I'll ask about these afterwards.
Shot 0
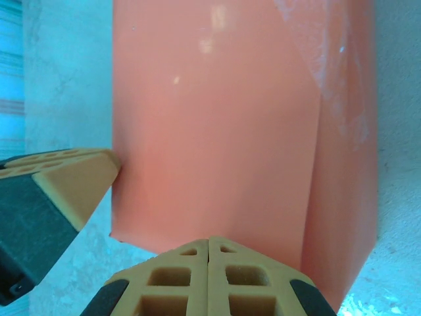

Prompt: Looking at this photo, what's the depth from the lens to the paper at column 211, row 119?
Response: 12.1 centimetres

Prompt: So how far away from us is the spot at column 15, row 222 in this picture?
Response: 11.9 centimetres

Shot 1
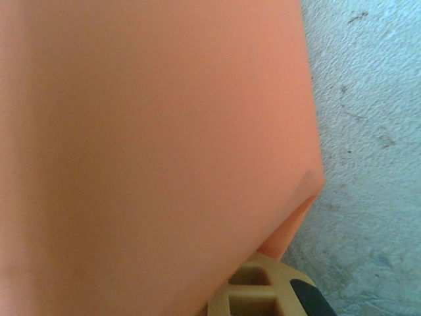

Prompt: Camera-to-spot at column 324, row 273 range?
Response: 7.4 centimetres

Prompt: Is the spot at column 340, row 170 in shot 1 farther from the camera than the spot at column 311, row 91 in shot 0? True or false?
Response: False

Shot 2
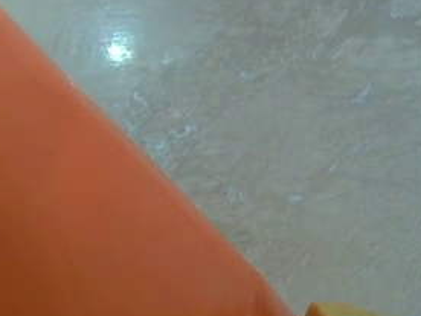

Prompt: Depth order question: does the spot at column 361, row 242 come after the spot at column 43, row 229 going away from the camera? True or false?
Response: True

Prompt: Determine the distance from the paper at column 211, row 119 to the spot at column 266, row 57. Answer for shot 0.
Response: 3.6 centimetres

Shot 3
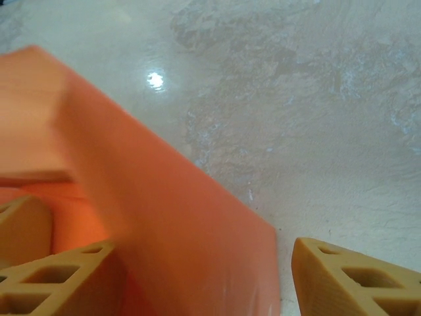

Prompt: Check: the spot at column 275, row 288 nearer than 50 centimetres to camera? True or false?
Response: True

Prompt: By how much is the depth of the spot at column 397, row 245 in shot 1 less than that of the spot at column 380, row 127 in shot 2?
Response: 18.9 centimetres

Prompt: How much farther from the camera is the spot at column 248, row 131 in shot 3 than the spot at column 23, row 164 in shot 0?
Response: 10.6 centimetres

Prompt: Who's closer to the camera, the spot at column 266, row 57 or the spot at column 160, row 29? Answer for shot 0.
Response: The spot at column 266, row 57

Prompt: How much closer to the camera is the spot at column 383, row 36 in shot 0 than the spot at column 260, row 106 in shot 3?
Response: 12.4 centimetres

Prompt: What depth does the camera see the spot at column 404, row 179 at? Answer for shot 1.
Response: 6.1 centimetres

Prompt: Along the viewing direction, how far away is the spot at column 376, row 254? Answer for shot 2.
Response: 23.1 centimetres

